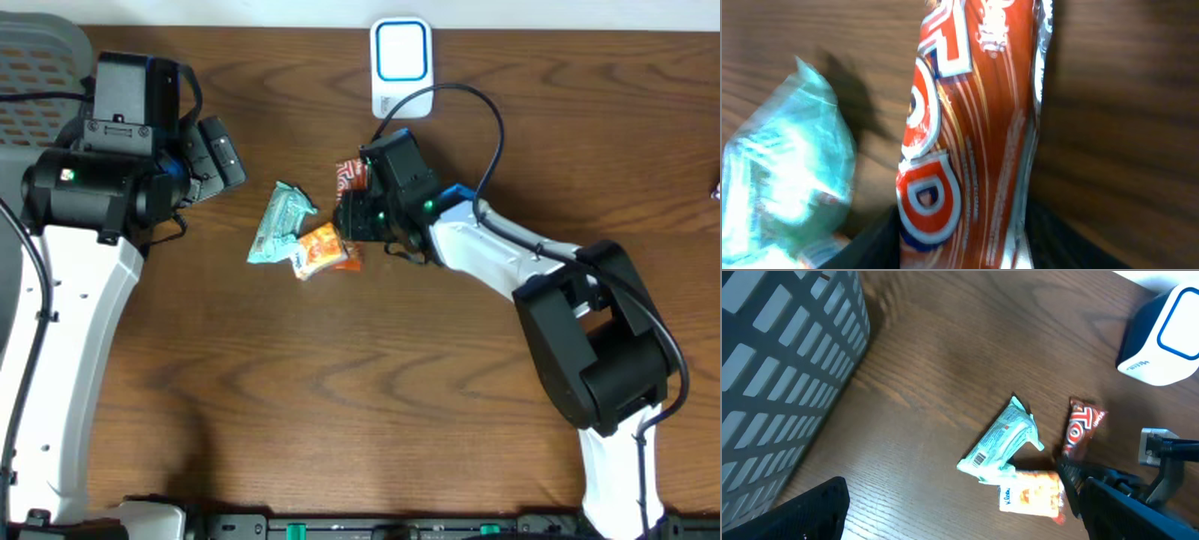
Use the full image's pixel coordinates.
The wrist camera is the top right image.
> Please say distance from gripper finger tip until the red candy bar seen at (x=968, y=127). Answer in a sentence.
Right now, the red candy bar seen at (x=968, y=127) is 4.1cm from the gripper tips.
